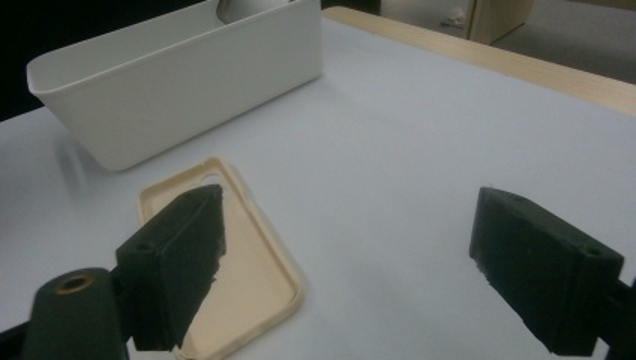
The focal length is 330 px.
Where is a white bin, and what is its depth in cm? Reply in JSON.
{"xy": [140, 86], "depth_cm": 27.6}
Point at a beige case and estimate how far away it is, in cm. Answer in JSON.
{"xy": [255, 296], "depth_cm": 20.9}
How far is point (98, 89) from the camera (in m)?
0.26
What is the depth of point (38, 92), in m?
0.25
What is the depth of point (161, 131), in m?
0.31
